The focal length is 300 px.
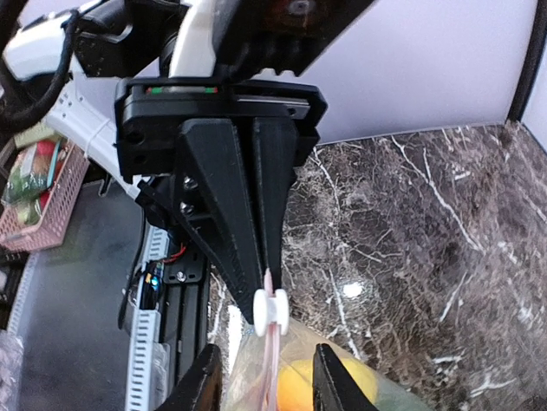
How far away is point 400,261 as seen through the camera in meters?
0.397

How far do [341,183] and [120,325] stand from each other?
438 mm

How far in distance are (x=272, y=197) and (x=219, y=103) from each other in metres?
0.044

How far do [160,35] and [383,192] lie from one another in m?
0.410

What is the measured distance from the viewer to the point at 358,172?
510mm

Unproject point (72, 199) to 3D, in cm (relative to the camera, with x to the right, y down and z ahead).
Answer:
(-48.2, -1.4, 60.0)

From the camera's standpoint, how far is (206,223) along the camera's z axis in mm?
139

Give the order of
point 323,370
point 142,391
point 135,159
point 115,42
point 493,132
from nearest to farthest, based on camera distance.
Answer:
point 323,370
point 135,159
point 115,42
point 142,391
point 493,132

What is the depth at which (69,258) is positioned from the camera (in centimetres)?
51.5

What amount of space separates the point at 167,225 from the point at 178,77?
314 millimetres

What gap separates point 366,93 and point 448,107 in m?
0.206

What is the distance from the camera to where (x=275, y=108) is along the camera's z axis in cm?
12.3

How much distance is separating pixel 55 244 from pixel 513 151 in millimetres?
1003

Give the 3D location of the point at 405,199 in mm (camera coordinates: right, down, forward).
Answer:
(217, -9, 457)

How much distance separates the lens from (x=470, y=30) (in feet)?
1.350

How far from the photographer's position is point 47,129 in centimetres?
56.5

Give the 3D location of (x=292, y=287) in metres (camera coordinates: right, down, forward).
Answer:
(0.027, 0.115, 0.407)

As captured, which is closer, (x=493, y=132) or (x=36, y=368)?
(x=36, y=368)

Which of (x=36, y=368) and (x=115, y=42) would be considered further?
(x=36, y=368)

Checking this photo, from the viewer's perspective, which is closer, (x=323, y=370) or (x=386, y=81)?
(x=323, y=370)

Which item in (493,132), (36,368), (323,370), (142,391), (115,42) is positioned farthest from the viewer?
(493,132)

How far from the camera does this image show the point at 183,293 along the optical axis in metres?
0.431

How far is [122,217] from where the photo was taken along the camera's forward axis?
55.4 cm
